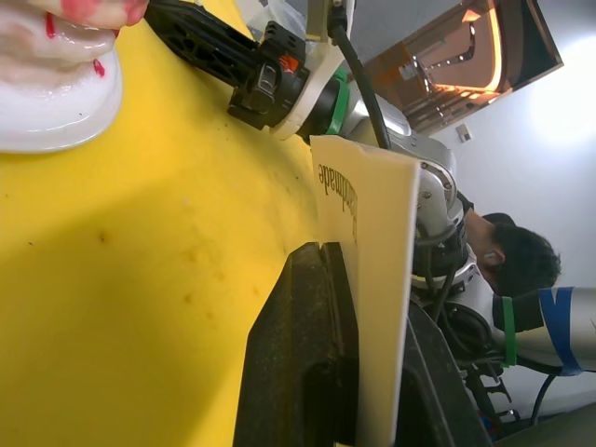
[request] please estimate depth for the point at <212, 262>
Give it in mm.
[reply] It's 178 mm away.
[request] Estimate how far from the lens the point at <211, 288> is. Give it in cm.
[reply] The point at <211, 288> sits about 17.0 cm away.
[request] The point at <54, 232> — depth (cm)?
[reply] Somewhere near 11.7 cm.
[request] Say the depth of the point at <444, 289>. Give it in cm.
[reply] Somewhere near 29.4 cm.
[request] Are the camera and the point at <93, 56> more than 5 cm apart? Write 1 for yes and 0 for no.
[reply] 1
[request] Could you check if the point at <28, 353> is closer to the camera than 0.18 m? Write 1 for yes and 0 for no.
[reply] 1
